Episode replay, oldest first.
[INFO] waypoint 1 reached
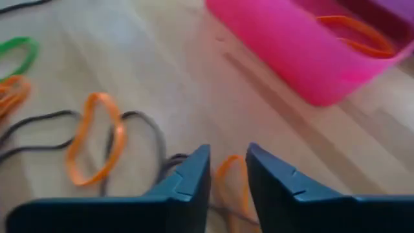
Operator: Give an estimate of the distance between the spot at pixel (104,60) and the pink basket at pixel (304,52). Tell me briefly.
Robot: They're about 168 millimetres apart.
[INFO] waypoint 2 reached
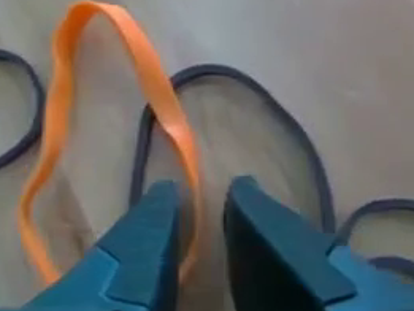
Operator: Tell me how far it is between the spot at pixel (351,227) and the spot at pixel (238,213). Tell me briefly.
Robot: roughly 31 millimetres
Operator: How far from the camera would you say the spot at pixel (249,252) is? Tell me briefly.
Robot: The spot at pixel (249,252) sits about 87 millimetres away.
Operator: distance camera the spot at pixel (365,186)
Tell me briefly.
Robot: The spot at pixel (365,186) sits about 113 millimetres away.
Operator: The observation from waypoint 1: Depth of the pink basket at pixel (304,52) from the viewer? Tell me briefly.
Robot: 134 millimetres.
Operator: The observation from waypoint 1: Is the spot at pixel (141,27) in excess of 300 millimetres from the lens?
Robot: no
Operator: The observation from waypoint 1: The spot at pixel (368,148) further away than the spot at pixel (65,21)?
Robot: no
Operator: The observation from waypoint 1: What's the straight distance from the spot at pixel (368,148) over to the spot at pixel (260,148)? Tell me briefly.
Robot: Close to 108 millimetres.
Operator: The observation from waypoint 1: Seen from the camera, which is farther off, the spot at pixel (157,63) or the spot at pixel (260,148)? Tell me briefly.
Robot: The spot at pixel (157,63) is more distant.
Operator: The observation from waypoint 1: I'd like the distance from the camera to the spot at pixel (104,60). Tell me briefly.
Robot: Depth: 192 millimetres.
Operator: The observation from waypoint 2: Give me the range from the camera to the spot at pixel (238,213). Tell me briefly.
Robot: Roughly 91 millimetres from the viewpoint.
